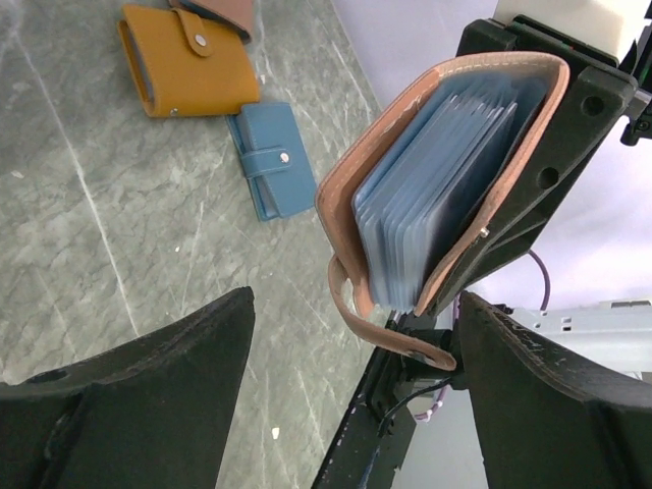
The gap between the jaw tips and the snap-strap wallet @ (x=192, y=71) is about 28.1 cm.
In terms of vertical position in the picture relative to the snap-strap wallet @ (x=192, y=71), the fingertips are further down.
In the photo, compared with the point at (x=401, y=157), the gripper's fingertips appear lower.
